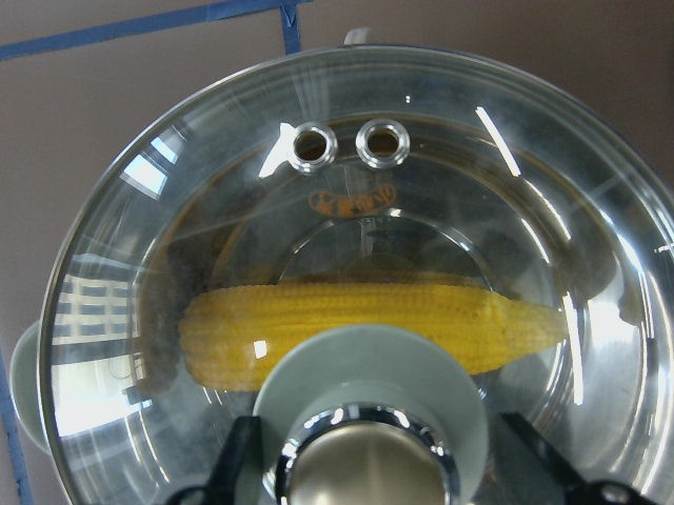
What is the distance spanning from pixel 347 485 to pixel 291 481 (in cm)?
1.5

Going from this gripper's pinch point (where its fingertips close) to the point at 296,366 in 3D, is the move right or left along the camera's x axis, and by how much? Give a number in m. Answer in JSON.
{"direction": "left", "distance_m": 0.025}

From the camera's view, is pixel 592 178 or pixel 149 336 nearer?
pixel 592 178

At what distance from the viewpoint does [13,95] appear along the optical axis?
1.040 feet

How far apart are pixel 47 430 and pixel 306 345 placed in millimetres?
112

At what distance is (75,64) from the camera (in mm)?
310

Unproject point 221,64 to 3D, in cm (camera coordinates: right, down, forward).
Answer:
(-7.5, -11.4, 30.0)

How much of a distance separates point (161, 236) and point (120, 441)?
84 millimetres

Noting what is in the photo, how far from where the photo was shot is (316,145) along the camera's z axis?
0.20 m

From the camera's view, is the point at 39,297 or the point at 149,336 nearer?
the point at 149,336

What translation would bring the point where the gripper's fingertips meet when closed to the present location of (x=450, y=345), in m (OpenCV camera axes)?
(0.035, -0.018, 0.051)

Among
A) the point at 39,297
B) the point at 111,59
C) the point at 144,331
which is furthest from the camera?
the point at 39,297

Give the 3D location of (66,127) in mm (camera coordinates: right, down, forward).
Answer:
(-180, -79, 316)

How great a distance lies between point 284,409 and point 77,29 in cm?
29.1

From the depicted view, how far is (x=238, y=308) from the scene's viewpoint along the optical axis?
217 mm

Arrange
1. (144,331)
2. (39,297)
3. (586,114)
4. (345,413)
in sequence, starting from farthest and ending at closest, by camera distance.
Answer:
(39,297) → (144,331) → (586,114) → (345,413)

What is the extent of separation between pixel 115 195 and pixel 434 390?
130mm

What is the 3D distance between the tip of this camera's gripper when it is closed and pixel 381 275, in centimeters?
7.7

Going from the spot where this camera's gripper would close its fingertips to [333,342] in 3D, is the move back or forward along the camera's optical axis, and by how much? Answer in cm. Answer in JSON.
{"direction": "back", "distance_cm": 1.8}

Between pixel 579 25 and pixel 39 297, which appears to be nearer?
pixel 579 25

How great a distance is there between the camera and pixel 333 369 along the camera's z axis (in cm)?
14.1

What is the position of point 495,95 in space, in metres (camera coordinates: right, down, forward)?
(0.054, -0.055, 0.173)

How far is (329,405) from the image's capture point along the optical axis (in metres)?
0.13

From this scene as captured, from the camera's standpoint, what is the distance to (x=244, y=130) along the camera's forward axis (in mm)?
186

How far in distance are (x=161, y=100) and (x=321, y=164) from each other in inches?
6.24

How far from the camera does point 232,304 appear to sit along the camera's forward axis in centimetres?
21.7

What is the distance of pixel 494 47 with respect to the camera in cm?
28.2
